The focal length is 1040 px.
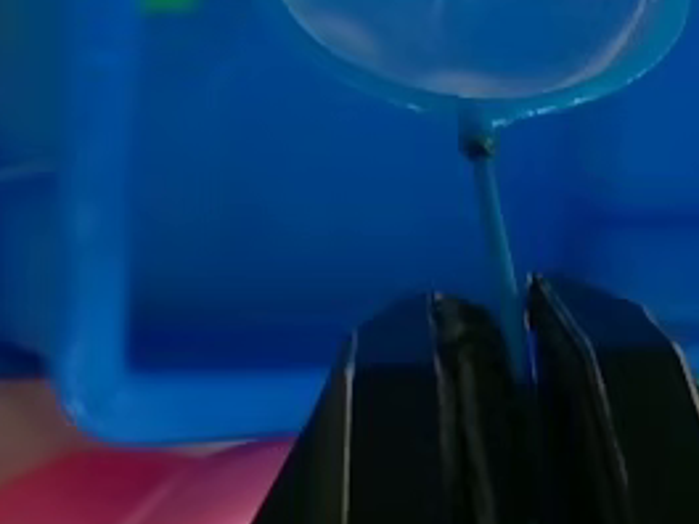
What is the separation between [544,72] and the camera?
19.1 cm

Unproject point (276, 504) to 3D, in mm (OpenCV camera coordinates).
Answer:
(-5, 15, 68)

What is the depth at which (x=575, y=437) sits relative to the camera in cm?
6.8

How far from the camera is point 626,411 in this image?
0.067 metres

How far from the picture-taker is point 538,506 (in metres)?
0.069

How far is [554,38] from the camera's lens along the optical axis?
19.8 cm

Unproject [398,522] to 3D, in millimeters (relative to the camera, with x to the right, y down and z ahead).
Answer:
(3, 16, 63)

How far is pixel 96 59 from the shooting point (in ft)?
0.533

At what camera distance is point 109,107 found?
0.163 meters

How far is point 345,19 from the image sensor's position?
184 millimetres

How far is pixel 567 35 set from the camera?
0.190 m

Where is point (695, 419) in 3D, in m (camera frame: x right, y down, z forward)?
(0.023, 0.010, 0.068)
